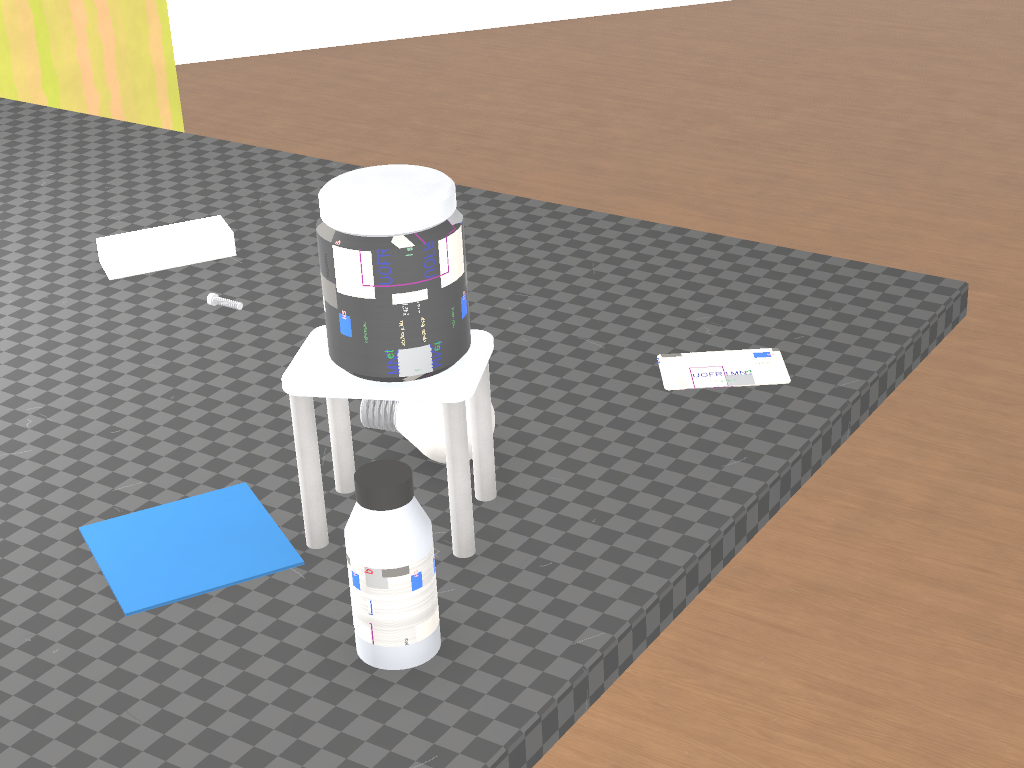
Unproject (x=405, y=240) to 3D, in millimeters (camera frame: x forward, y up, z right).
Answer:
(969, 77, -57)

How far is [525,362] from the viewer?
127.1cm

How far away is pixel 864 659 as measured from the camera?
2135 mm

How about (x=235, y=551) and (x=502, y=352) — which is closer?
(x=235, y=551)

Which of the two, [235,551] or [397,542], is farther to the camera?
[235,551]

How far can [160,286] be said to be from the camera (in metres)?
1.422

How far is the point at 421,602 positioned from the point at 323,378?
152mm

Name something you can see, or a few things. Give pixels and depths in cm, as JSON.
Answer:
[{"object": "block", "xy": [165, 247], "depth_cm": 144.4}, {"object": "jar", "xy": [393, 272], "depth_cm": 97.3}]

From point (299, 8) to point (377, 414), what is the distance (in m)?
3.469

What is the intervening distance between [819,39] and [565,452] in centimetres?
341.5

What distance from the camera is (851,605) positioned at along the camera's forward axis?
2236mm

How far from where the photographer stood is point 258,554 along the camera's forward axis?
1.058 metres

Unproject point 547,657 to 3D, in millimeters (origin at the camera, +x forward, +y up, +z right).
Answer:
(957, -145, 19)

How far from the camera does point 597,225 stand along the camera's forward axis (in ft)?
4.895

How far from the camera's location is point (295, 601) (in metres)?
1.016

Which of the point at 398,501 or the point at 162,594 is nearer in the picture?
the point at 398,501

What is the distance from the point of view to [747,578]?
90.57 inches

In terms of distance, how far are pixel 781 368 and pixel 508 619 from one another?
13.54 inches
